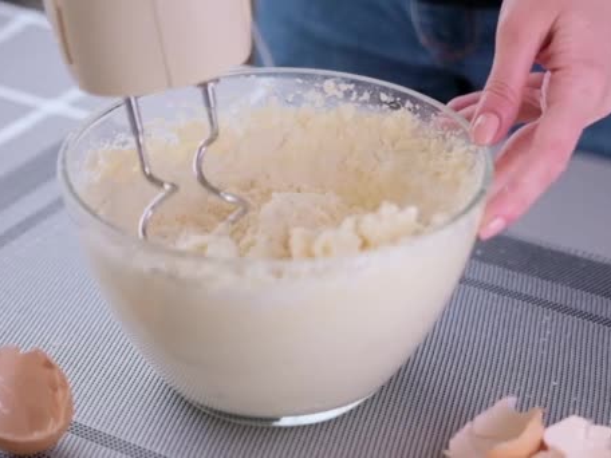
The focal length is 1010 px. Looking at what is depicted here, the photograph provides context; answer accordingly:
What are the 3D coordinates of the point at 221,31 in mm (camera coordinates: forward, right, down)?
(581, -48, -114)

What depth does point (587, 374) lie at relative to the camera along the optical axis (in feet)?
2.48

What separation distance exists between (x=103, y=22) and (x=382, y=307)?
0.24 meters

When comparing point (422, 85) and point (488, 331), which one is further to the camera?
point (422, 85)

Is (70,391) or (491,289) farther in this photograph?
(491,289)

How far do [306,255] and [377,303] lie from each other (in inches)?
2.1

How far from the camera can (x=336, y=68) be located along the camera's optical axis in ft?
4.20

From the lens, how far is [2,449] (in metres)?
0.68

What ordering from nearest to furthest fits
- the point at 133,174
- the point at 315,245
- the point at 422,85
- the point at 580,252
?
the point at 315,245 < the point at 133,174 < the point at 580,252 < the point at 422,85

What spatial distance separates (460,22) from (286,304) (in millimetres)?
619

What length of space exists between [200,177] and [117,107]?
0.10 metres

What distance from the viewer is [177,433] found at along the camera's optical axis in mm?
711

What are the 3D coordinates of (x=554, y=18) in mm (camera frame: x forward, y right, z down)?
(818, 203, -172)

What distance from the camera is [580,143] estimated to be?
1.18 metres

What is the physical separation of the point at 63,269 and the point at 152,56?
374 millimetres

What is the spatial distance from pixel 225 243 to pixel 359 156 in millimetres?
171

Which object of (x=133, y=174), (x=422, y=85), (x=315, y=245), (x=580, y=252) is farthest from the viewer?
(x=422, y=85)

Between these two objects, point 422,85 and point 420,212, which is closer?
point 420,212

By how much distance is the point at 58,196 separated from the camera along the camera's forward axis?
3.27ft

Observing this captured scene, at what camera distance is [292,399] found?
0.68 m

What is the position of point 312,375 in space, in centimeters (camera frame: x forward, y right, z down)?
(65, 0, 10)

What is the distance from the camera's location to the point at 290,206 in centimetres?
70

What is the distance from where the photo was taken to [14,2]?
197cm
